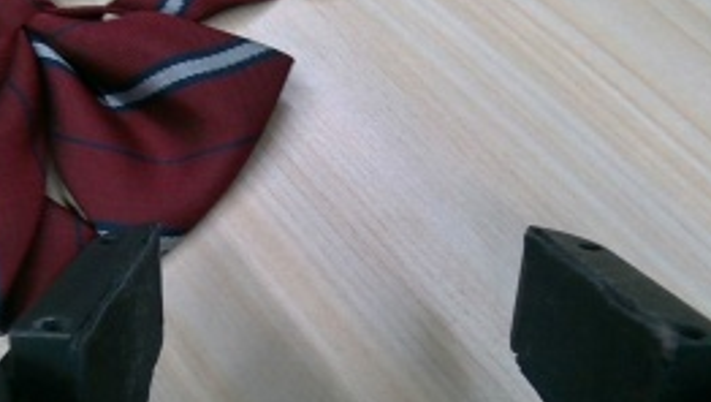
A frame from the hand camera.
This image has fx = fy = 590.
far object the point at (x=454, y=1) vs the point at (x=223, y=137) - the point at (x=454, y=1)
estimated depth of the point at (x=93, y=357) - 2.5 inches
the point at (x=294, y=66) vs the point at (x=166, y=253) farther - the point at (x=294, y=66)
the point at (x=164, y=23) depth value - 5.0 inches
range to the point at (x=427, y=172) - 5.5 inches
